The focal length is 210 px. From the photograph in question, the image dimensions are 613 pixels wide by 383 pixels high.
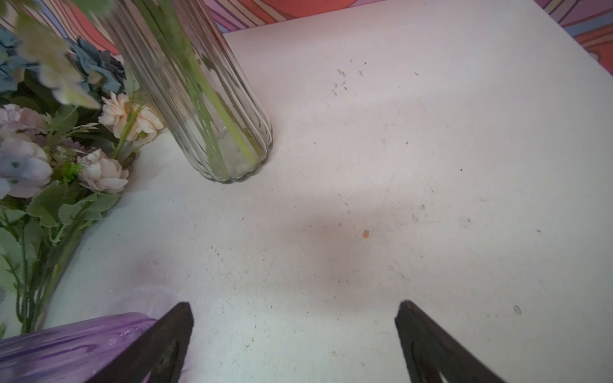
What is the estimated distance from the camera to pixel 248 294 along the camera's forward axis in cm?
20.7

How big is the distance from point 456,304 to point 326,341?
4.49 inches

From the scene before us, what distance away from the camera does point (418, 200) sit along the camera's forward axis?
0.221 meters

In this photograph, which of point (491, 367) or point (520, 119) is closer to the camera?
point (491, 367)

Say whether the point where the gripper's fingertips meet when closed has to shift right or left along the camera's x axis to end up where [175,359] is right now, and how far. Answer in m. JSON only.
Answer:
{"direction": "left", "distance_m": 0.043}

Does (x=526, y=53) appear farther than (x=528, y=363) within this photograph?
Yes

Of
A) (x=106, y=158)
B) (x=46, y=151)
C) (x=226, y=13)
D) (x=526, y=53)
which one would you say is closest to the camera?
(x=46, y=151)

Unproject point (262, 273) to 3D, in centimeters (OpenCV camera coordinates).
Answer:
(-3.1, 7.7, 21.3)

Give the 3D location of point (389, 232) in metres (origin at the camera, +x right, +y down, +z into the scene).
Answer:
(0.094, 0.038, 0.212)

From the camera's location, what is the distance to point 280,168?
26.1 cm

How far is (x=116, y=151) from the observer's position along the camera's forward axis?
0.927ft

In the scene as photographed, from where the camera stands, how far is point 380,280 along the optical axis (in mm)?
196

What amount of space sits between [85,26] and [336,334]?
64.7 centimetres

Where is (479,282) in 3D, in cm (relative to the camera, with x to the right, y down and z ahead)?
(16.0, 7.4, 18.4)

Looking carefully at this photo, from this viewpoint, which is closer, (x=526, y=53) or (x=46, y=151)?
(x=46, y=151)

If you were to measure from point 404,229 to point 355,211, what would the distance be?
0.049m

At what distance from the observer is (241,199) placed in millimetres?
250

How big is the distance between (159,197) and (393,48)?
15.09 inches

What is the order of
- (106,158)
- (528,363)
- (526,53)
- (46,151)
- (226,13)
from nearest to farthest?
1. (528,363)
2. (46,151)
3. (106,158)
4. (526,53)
5. (226,13)

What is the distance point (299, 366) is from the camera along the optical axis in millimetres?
178

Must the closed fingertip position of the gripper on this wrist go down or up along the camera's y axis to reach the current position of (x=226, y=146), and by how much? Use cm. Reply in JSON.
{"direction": "up", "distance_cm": 9.2}

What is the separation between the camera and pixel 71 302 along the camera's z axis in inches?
8.98

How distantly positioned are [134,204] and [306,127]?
0.772 ft

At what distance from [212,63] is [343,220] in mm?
177

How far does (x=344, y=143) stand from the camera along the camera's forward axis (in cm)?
26.3

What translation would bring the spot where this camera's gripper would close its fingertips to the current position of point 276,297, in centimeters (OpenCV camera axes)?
(-1.5, 4.4, 10.7)

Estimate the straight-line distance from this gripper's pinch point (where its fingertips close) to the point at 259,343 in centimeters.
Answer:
12.4
